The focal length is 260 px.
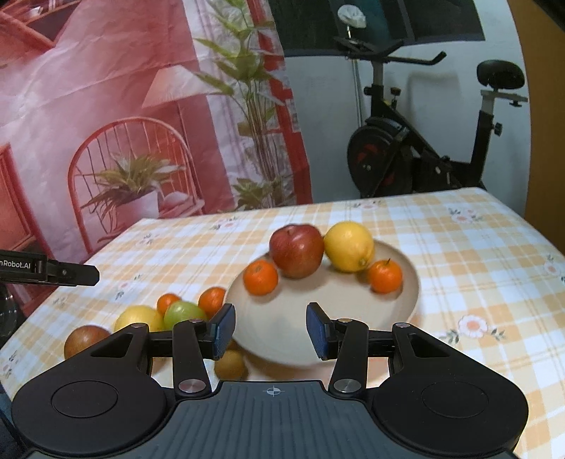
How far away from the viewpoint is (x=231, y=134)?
2.795 ft

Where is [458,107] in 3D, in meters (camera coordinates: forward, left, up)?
(0.901, -0.908, 0.681)

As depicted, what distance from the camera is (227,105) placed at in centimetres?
80.8

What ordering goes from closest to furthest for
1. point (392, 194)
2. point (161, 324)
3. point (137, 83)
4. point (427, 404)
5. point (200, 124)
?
point (427, 404), point (161, 324), point (137, 83), point (200, 124), point (392, 194)

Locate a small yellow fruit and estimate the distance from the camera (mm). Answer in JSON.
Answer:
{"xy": [230, 365], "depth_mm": 195}

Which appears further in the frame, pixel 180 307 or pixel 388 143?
pixel 388 143

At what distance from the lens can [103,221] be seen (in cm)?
66.8

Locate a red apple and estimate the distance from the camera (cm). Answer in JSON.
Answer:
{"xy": [296, 250], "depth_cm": 27.0}

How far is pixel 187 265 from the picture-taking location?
1.317 feet

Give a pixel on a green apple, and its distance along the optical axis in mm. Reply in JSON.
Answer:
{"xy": [184, 312], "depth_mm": 236}

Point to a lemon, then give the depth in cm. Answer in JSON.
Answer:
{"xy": [349, 245], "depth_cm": 26.4}

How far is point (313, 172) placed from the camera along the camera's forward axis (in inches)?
58.89

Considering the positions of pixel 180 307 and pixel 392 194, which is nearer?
pixel 180 307

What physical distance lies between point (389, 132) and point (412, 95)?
1.163 feet

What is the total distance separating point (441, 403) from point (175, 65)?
92.5cm

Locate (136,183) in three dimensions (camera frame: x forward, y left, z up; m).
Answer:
(0.701, 0.404, 0.192)

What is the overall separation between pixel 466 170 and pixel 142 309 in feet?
3.75

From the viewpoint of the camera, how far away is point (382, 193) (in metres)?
1.32

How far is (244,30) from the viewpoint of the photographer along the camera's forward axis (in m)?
0.73

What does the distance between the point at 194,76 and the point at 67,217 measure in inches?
23.08

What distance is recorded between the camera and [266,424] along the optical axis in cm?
4.5

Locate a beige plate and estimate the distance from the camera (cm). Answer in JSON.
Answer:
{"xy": [317, 293], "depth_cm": 27.3}
